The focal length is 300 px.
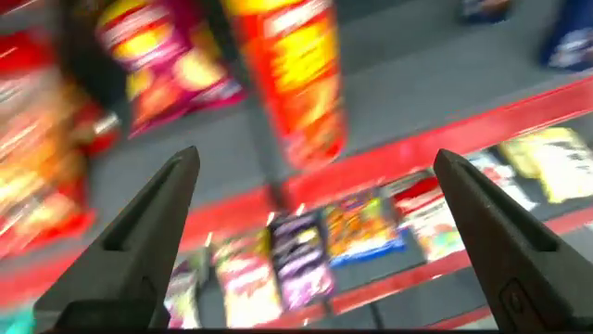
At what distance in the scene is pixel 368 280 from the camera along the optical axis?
0.638 metres

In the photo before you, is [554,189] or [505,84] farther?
[554,189]

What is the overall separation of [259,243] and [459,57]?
544 millimetres

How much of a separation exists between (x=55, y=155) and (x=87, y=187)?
0.187ft

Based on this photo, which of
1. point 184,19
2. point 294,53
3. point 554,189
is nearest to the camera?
point 294,53

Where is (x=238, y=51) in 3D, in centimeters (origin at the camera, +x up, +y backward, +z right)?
(20.7, -51.2, -10.1)

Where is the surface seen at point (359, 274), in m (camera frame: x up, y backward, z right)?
(-0.219, -0.648, 0.133)

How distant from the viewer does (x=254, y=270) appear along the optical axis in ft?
2.212

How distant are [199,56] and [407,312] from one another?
94.6 centimetres

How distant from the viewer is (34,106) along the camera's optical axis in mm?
367

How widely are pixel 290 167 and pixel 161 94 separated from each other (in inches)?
9.06

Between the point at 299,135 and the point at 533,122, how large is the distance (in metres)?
0.260

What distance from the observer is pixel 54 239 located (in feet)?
1.130

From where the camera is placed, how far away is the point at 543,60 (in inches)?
13.69

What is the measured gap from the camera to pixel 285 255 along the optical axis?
703 mm

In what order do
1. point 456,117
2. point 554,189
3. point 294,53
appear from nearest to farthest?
1. point 294,53
2. point 456,117
3. point 554,189

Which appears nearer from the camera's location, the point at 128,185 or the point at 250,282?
the point at 128,185

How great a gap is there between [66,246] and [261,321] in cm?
41.8

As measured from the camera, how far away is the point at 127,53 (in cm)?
39.9

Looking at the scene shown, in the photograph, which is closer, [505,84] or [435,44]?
[505,84]

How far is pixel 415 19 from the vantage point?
48.7cm

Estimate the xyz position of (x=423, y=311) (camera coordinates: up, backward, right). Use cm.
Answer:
(-43.9, -95.1, 40.2)

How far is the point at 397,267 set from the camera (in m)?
0.642
